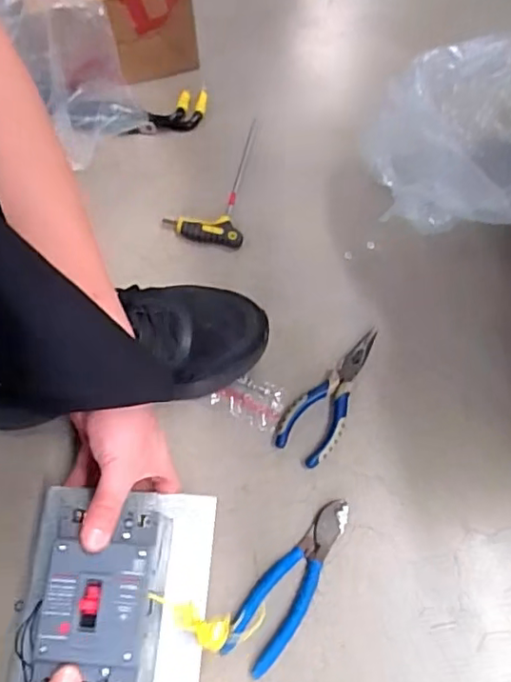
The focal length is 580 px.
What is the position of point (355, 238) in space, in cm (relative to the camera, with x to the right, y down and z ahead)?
(11.2, -11.3, 65.2)

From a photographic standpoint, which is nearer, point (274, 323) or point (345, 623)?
point (345, 623)

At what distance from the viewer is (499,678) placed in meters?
0.479

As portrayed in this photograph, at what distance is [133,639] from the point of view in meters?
0.397

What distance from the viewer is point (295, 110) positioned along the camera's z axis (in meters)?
0.741

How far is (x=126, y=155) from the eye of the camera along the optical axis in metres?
0.696

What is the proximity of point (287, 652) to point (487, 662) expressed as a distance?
176 millimetres

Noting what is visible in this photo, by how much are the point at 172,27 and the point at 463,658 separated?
72.1 centimetres

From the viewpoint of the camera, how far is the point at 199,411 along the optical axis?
576 millimetres

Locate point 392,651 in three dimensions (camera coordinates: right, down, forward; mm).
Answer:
(122, 277, 495)

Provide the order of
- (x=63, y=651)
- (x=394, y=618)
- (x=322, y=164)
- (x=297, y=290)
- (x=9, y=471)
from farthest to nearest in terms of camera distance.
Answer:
(x=322, y=164)
(x=297, y=290)
(x=9, y=471)
(x=394, y=618)
(x=63, y=651)

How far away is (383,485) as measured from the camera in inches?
21.66

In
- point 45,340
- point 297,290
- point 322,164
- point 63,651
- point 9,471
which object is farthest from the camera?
point 322,164

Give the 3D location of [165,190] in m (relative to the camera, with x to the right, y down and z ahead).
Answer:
(-0.102, -0.170, 0.677)

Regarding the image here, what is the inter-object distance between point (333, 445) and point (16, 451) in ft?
1.010

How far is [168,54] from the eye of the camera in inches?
28.33

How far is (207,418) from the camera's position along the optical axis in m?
0.574

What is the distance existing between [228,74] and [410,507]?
57.1 centimetres

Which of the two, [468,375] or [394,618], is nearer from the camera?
[394,618]

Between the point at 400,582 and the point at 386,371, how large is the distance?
0.669 feet

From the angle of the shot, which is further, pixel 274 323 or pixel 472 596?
pixel 274 323

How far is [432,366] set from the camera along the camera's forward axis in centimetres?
58.9

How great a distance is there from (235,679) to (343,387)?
28.2cm
